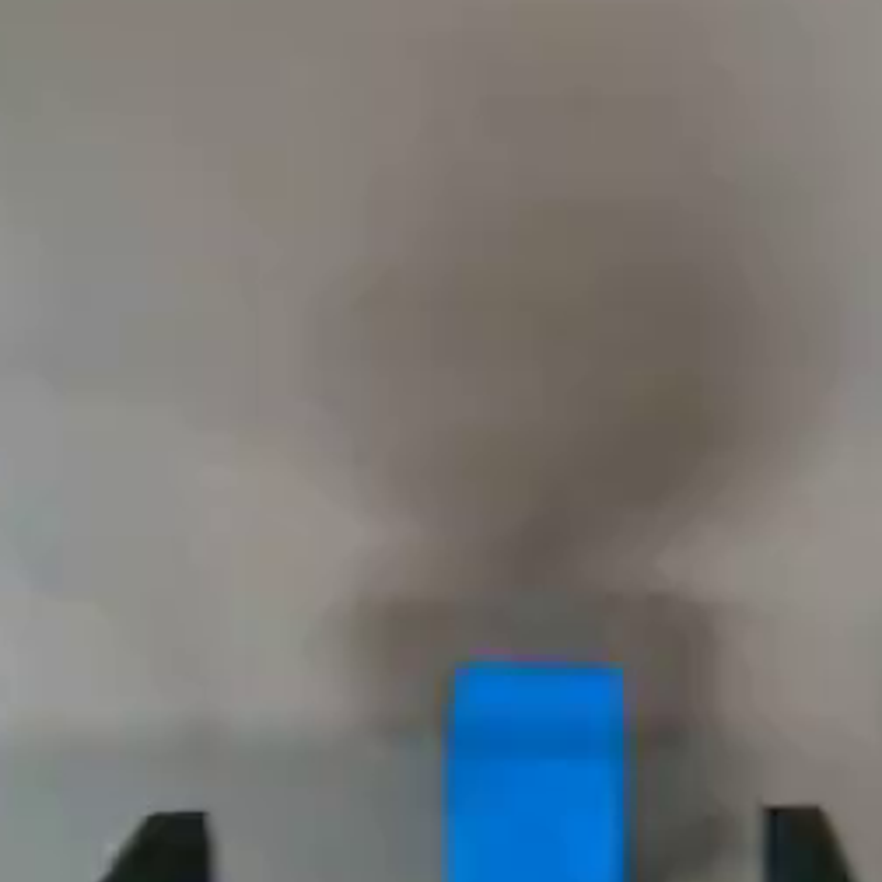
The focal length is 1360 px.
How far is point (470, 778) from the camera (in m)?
0.135
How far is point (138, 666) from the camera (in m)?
0.165
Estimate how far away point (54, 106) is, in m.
0.142
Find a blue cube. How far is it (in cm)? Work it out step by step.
Pixel: (540, 841)
Opposite edges: (442, 850), (628, 850)
Size in pixels = 628 - 442 = 186 px
Physical size ≈ 1.9 cm
Depth = focal length × physical size / size in pixels = 1360 × 1.9 / 186 = 13.9 cm
